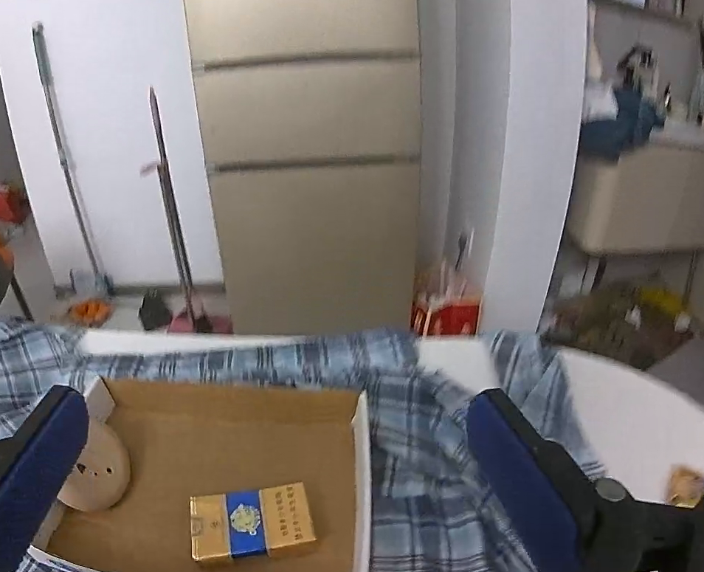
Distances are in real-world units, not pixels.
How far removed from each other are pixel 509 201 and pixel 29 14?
69.08 inches

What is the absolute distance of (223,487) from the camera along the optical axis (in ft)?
1.064

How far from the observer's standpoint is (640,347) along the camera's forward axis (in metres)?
1.538

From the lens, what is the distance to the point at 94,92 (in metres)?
1.319

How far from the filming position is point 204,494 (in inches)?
12.44

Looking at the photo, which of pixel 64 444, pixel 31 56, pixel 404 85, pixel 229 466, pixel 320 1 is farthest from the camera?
pixel 31 56

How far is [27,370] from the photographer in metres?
0.393

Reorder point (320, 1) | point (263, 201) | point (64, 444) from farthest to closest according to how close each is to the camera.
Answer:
point (263, 201) > point (320, 1) > point (64, 444)

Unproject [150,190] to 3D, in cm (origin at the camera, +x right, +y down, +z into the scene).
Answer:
(-74.5, -35.8, 154.9)

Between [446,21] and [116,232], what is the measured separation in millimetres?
1482

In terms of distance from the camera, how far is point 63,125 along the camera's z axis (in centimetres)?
136.6

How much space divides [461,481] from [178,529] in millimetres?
217

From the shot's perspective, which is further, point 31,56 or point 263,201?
point 31,56

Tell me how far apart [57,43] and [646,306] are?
8.644 ft

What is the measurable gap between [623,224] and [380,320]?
0.856 m

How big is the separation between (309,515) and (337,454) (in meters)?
0.075

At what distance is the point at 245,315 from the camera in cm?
127.5

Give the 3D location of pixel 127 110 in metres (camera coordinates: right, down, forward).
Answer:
(-0.778, -0.623, 1.373)

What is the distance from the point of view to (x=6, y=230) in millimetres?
2252

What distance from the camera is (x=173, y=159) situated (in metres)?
1.493

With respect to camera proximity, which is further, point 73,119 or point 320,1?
point 73,119

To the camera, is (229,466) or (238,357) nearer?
(229,466)

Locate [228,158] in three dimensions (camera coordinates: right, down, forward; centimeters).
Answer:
(-28.9, -30.4, 101.8)
